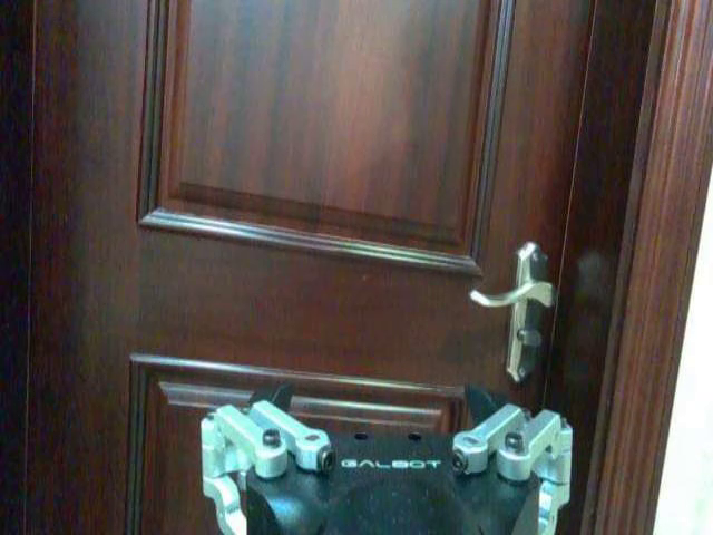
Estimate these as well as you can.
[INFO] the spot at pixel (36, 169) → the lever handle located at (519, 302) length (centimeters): 63.5
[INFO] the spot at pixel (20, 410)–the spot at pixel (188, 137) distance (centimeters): 33.2
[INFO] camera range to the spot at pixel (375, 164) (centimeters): 49.1
